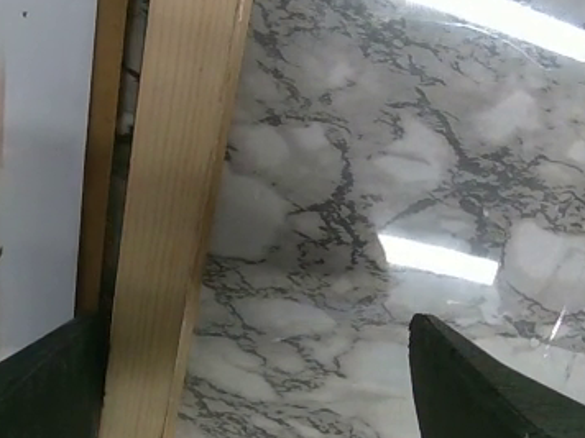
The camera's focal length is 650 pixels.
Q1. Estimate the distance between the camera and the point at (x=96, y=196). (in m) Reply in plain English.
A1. The camera is separated from the point at (x=96, y=196) by 0.14 m.

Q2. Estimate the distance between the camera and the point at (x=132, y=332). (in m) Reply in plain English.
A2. The camera is separated from the point at (x=132, y=332) by 0.14 m.

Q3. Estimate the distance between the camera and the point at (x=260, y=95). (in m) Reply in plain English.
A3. The camera is separated from the point at (x=260, y=95) by 0.14 m.

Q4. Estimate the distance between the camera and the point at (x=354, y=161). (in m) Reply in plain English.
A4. The camera is separated from the point at (x=354, y=161) by 0.15 m.

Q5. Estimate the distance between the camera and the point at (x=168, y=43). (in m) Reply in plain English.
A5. The camera is separated from the point at (x=168, y=43) by 0.12 m.

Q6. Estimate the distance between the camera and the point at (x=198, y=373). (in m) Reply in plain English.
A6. The camera is separated from the point at (x=198, y=373) by 0.17 m.

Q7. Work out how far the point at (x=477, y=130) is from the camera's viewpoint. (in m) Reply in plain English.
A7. The point at (x=477, y=130) sits 0.15 m from the camera.

